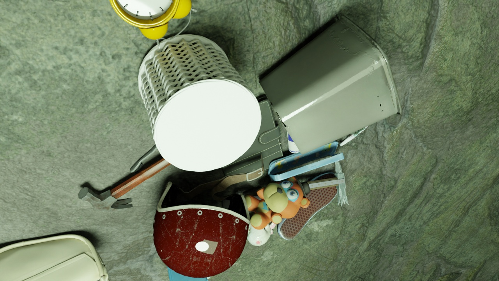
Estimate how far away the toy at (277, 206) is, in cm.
90.9
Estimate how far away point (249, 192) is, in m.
0.982
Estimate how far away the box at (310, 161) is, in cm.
95.0
